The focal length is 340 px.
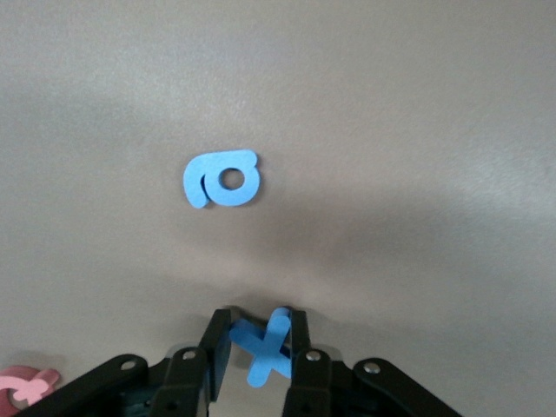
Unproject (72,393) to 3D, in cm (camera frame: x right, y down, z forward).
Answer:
(-6.2, 5.4, 10.0)

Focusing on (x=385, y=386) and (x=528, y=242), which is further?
(x=528, y=242)

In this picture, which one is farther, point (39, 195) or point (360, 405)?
point (39, 195)

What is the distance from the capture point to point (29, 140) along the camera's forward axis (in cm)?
15.4

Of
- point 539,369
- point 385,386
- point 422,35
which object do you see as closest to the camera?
point 385,386

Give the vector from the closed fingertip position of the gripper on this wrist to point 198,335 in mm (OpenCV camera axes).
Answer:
(-30, -1, 1)

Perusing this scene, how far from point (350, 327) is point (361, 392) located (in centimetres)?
5.9

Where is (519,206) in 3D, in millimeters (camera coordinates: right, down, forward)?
(109, -3, 152)

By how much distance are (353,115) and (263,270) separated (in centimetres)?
8.2

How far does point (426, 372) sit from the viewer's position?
16.5 centimetres

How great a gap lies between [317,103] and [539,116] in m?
0.097

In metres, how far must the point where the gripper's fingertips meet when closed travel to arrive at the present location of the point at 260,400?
0.034

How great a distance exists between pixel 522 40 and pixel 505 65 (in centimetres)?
1.2

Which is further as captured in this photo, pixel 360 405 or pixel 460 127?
pixel 460 127

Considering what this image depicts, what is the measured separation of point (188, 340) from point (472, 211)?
0.149m

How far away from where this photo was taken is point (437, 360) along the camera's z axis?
0.164m

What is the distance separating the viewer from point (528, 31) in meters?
0.142

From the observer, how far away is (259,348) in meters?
0.156

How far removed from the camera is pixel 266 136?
0.151m

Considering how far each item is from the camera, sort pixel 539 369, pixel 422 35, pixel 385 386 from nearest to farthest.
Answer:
pixel 385 386 < pixel 422 35 < pixel 539 369

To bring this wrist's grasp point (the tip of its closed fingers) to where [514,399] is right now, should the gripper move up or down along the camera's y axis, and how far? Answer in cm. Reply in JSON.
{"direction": "down", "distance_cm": 3.1}

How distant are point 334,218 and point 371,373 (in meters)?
0.069

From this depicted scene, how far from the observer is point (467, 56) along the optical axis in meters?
0.144

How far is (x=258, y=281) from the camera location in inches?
6.32

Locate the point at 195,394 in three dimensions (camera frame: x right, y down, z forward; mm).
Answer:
(-24, 51, 93)

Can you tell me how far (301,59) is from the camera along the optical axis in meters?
0.146

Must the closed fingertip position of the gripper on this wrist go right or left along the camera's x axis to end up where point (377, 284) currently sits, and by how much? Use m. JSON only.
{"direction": "right", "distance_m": 0.056}
